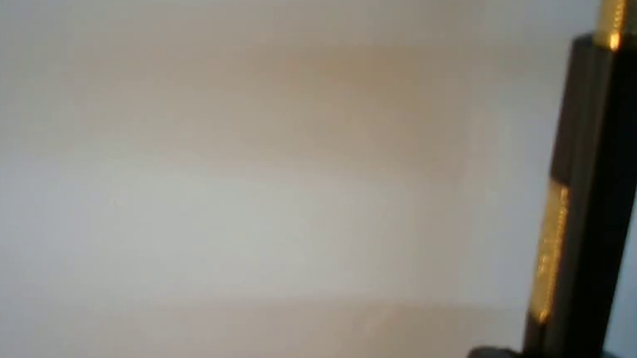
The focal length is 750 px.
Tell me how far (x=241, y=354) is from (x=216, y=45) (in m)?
0.061

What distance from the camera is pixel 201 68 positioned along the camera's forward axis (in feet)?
0.413

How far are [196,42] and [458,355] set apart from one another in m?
0.076

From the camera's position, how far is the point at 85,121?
130 mm

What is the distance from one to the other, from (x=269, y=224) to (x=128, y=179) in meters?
0.027

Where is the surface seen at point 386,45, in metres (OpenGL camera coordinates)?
(0.011, 0.021, -0.124)

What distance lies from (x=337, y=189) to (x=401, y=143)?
0.014 metres

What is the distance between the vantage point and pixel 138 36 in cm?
12.4

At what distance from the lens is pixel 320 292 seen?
14.2 cm

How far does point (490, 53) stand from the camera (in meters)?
0.124

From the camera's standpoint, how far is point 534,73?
125 millimetres

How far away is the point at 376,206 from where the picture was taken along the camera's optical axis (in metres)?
0.135

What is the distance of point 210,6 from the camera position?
0.122 meters

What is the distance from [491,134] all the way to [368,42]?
26 millimetres

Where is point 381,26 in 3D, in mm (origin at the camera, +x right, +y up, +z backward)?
(10, 24, -122)

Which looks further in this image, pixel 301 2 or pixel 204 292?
pixel 204 292

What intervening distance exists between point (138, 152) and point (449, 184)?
0.055 metres

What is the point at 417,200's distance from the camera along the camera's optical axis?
0.440ft

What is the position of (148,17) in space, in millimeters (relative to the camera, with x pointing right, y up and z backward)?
(-28, 26, -123)
